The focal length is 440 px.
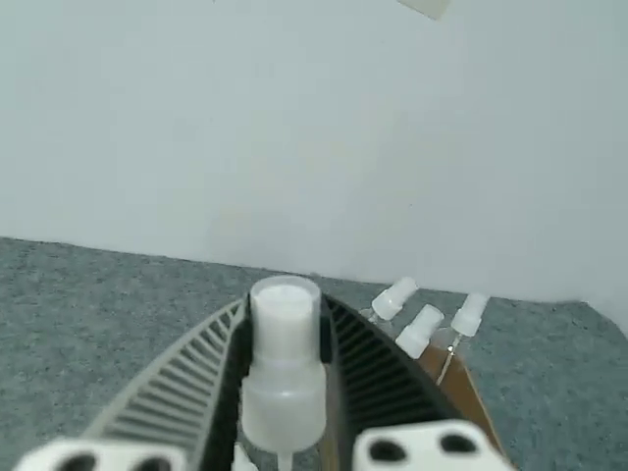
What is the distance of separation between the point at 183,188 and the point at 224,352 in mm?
416

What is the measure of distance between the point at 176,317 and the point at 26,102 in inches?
9.49

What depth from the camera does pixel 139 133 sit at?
44.5 cm

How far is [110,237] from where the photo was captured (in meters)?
0.510

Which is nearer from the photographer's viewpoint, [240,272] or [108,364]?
[108,364]

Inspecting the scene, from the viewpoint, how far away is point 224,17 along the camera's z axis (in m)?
0.394

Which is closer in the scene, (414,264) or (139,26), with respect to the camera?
(139,26)

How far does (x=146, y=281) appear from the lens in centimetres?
44.9

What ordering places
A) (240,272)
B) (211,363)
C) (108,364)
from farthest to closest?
(240,272), (108,364), (211,363)

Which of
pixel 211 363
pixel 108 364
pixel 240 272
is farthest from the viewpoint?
pixel 240 272

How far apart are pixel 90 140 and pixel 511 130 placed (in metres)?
0.443

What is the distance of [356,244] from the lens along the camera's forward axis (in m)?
0.566

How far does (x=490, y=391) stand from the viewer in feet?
1.489

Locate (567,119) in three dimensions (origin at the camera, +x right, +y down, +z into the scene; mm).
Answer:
(277, -131, 485)

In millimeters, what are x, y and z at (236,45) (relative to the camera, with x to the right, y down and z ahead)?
(-71, -179, 410)

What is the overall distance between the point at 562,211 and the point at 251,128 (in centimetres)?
39.9

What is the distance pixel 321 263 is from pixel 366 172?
0.135 m

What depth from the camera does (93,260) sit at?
0.450 meters

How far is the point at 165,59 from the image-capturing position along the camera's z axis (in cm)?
40.9

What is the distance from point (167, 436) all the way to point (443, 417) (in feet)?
0.162

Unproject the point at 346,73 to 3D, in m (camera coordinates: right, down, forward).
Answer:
(0.033, -0.164, 0.438)

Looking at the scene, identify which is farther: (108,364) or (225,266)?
(225,266)

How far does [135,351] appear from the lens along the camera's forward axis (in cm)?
37.8
